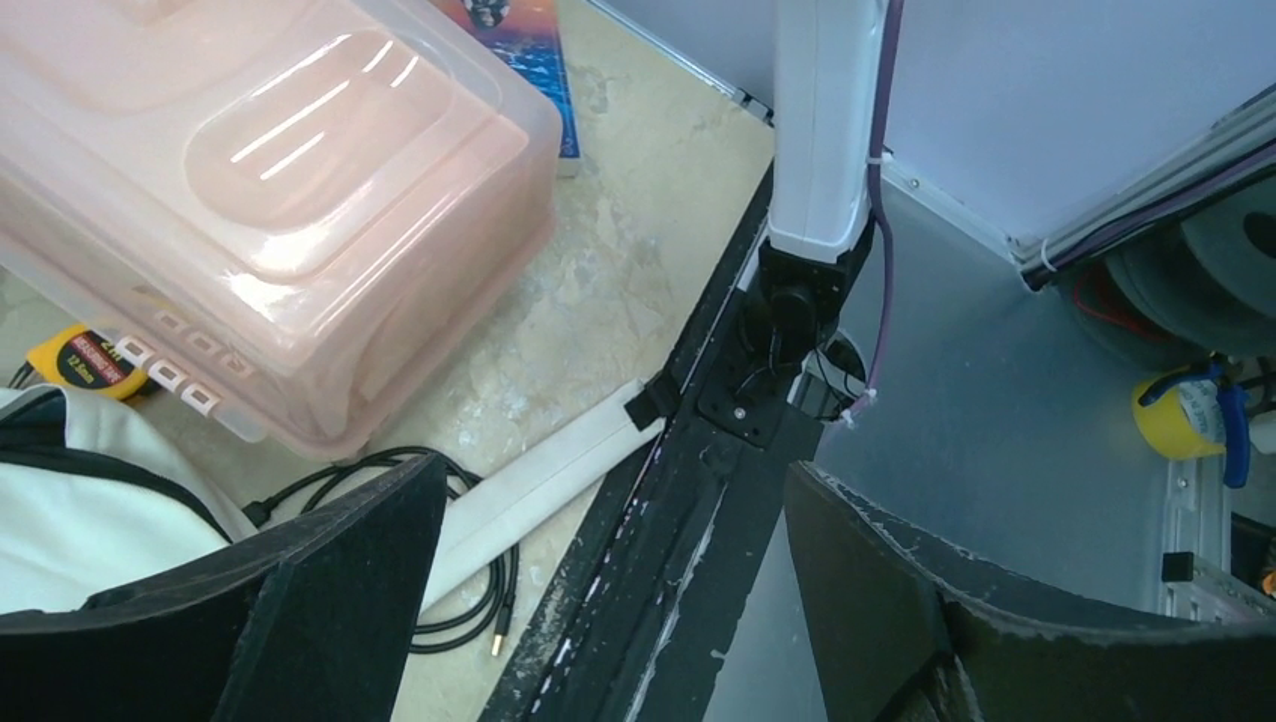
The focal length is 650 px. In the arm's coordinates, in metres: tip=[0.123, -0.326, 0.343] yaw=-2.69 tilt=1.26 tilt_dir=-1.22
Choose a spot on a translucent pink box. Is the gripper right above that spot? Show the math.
Translucent pink box: at (280, 157)
Going straight down, the gripper lands at: (487, 585)
Error right in the image ≈ -0.120 m
Error up in the image ≈ 0.154 m
Image right, in the arm's axes = (cos(yaw), sin(yaw)) = (cos(-2.69), sin(-2.69)) = (-0.900, -0.436)
Image up, in the arm's axes = (-sin(yaw), cos(yaw)) = (0.436, -0.900)
Move = error right × image right + error up × image up = -0.120 × (-0.900, -0.436) + 0.154 × (0.436, -0.900) = (0.175, -0.086) m
New position = tip + move = (0.123, -0.326) + (0.175, -0.086) = (0.298, -0.412) m
Distance to move = √(0.175² + (-0.086)²) = 0.195 m
Lined up (within 0.02 m)? 0.195 ≥ 0.02, so no
